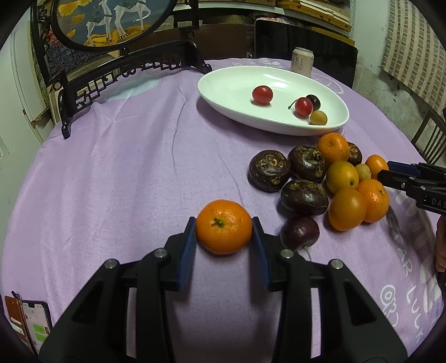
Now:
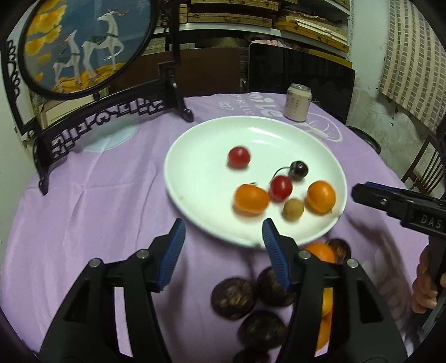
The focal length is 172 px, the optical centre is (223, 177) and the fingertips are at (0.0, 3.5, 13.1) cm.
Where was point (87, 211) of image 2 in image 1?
[119, 132]
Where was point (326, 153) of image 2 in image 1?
[333, 94]
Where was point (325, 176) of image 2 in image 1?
[333, 111]
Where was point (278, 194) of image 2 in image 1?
[303, 110]
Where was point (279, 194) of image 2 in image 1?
[303, 109]
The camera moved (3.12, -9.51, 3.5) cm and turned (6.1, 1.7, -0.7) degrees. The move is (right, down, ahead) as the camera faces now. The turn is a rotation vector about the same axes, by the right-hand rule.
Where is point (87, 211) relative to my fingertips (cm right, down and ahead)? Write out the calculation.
Match in image 1: (119, 132)
Lens distortion: too large to triangulate
Estimated depth ≈ 18.5 cm
Right of the camera ≈ -19.3 cm
Down from the camera ≈ 4.9 cm
From the fingertips = (right, down, depth) - fingertips = (-19.3, 4.9, 18.5) - (0.0, 3.5, 13.1) = (-19.3, 1.4, 5.4) cm
Between the fingers? no
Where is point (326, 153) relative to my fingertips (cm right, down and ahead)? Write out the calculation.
Match in image 1: (333, 94)
Lens distortion: too large to triangulate
Estimated depth ≈ 24.7 cm
Right of the camera ≈ 17.3 cm
Down from the camera ≈ -4.0 cm
From the fingertips = (right, down, depth) - fingertips = (17.3, -4.0, 24.7) - (0.0, 3.5, 13.1) = (17.3, -7.5, 11.6) cm
Between the fingers? no
